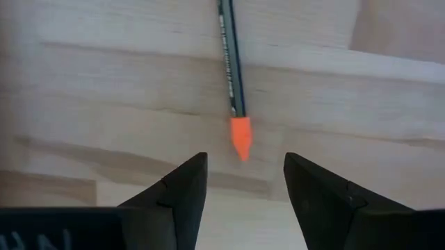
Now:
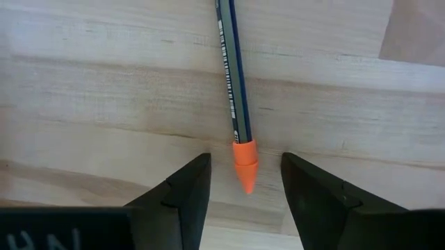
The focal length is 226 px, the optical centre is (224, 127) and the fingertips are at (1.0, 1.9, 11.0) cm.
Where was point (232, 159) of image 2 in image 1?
[229, 133]
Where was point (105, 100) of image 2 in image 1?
[118, 81]
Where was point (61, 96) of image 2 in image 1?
[79, 78]
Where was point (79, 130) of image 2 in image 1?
[93, 107]
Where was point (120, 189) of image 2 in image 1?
[129, 162]
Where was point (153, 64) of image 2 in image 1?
[161, 51]
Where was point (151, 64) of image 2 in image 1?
[159, 51]
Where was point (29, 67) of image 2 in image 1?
[53, 52]
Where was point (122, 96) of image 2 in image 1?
[134, 78]
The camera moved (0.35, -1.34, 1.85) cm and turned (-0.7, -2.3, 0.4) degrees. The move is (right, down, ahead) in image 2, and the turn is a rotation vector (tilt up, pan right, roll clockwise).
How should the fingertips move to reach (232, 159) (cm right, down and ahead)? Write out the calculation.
Match in image 1: (229, 133)
Lens distortion: small
With the camera's turn undone = (229, 133) rotated by (0.7, 2.3, -0.4) degrees = (238, 130)
Disparity in y = 130 - 159 = -29 px
Pixels from centre = 130 - 127 = 3 px
Depth = (focal length * move down - pixels from centre * move ahead) / disparity = (226 * (-1.34) - 3 * 1.85) / (-29) = (-302.84 - 5.55) / (-29) = -308.39 / (-29) = 10.6 cm
Right of the camera = (x - centre x) * depth / focal length = (232 - 224) * 10.6 / 226 = 0.4 cm
Down from the camera = (y - centre y) * depth / focal length = (159 - 127) * 10.6 / 226 = 1.5 cm
From the fingertips = (right, down, depth) - fingertips = (0.4, 1.5, 10.6) - (1.0, 1.9, 11.0) = (-0.6, -0.4, -0.4) cm
Between the fingers? yes
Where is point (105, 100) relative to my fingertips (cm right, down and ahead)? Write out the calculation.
Match in image 1: (118, 81)
Lens distortion: small
With the camera's turn undone = (118, 81) rotated by (0.7, 2.3, -0.4) degrees = (128, 80)
Disparity in x = 128 - 105 = 23 px
Pixels from centre = 128 - 224 = -96 px
Depth = (focal length * move right - pixels from centre * move ahead) / disparity = (226 * 0.35 - (-96) * 1.85) / 23 = (79.1 - (-177.6)) / 23 = 256.7 / 23 = 11.2 cm
Right of the camera = (x - centre x) * depth / focal length = (105 - 224) * 11.2 / 226 = -5.9 cm
Down from the camera = (y - centre y) * depth / focal length = (100 - 127) * 11.2 / 226 = -1.3 cm
From the fingertips = (right, down, depth) - fingertips = (-5.9, -1.3, 11.2) - (1.0, 1.9, 11.0) = (-6.9, -3.2, 0.2) cm
Between the fingers? no
